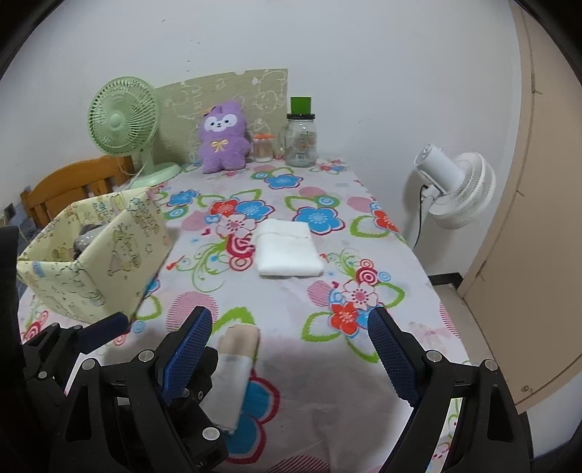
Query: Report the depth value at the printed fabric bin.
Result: 157 millimeters.
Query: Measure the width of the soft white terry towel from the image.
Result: 70 millimeters.
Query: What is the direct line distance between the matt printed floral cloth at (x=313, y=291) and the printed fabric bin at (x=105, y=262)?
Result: 214 millimeters.
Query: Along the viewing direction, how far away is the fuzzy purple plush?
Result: 518 millimeters.
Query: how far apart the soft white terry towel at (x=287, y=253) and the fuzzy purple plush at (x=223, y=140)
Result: 430 millimeters.
